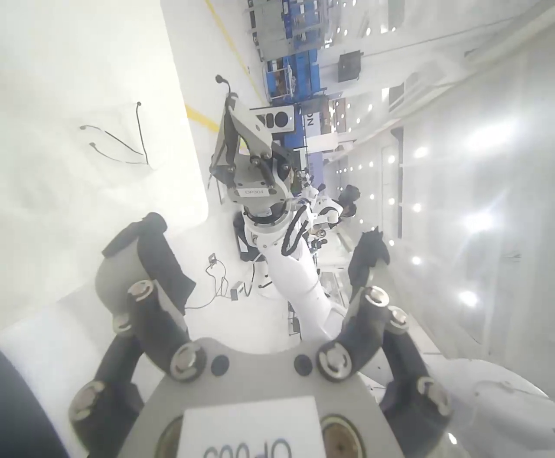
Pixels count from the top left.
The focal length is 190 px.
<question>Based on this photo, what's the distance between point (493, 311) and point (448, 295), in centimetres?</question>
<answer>82.2 cm</answer>
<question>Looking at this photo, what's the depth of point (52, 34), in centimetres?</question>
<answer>23.3 cm</answer>
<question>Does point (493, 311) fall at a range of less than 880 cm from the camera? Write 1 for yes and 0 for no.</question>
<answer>1</answer>
